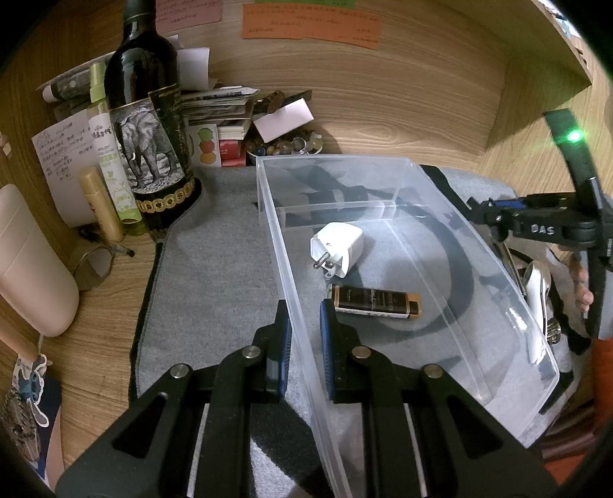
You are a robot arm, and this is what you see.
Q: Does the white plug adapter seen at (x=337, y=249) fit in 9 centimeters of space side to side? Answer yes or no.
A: yes
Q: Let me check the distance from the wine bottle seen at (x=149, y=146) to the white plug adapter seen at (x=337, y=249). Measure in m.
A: Roughly 0.18 meters in a straight line.
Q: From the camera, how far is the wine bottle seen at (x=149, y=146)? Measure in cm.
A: It's roughly 15 centimeters from the lens.
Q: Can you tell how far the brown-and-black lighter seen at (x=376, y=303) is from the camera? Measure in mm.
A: 175 millimeters from the camera.
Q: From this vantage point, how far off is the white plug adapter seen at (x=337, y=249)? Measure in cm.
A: 18 centimeters, roughly.
